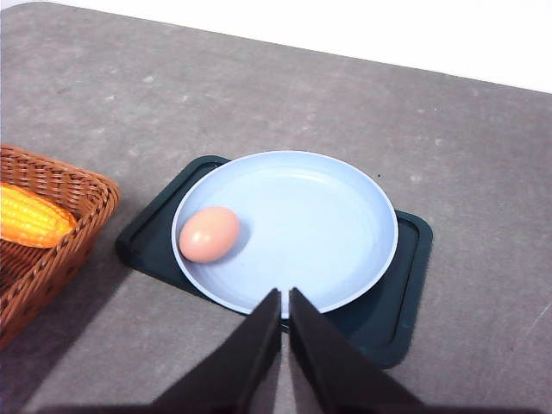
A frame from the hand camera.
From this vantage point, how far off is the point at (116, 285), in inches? ~13.2 inches
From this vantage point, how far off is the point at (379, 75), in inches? ~24.6 inches
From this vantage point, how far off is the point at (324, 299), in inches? ~12.3 inches
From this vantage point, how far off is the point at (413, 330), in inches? ~12.3 inches
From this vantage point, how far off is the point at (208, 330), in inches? ~12.1 inches
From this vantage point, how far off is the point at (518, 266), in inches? ~14.2 inches
